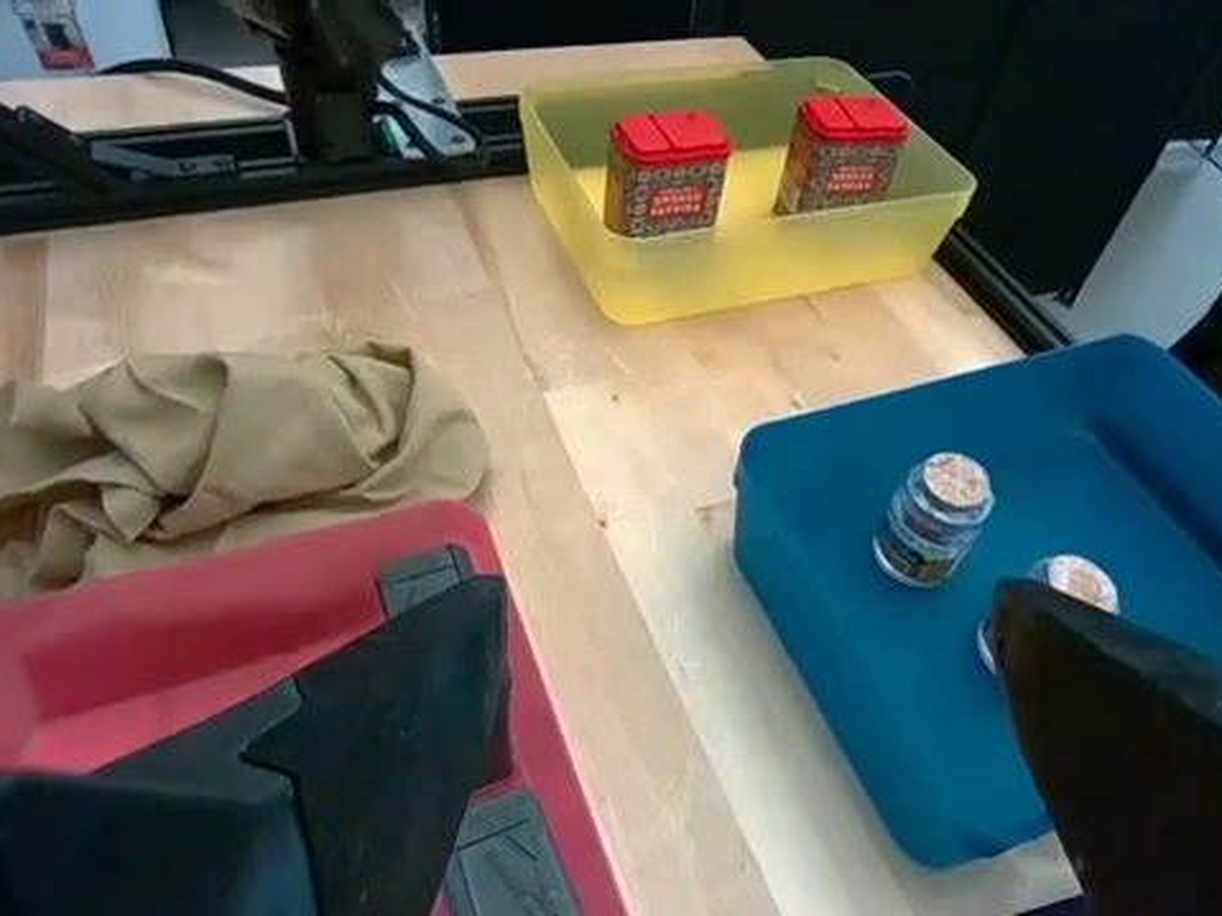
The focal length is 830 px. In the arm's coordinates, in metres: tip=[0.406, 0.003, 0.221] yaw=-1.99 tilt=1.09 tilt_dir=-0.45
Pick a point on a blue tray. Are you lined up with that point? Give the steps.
Blue tray: pixel (1144, 486)
Going straight down, the gripper lands: below the picture
Gap right in the picture: about 0.267 m
Gap up in the picture: about 0.234 m
Picture right, in the arm's axes = (cos(yaw), sin(yaw)) = (cos(-1.99), sin(-1.99)) = (-0.407, -0.913)
Picture up, in the arm's axes = (-sin(yaw), cos(yaw)) = (0.913, -0.407)
Move = gap right * picture right + gap up * picture up = 0.267 * (-0.407, -0.913) + 0.234 * (0.913, -0.407) = (0.105, -0.339) m
New position = tip + move = (0.406, 0.003) + (0.105, -0.339) = (0.511, -0.336) m
Distance to move = sqrt(0.105^2 + (-0.339)^2) = 0.355 m
Lined up (within 0.02 m)? 0.355 >= 0.02, so no
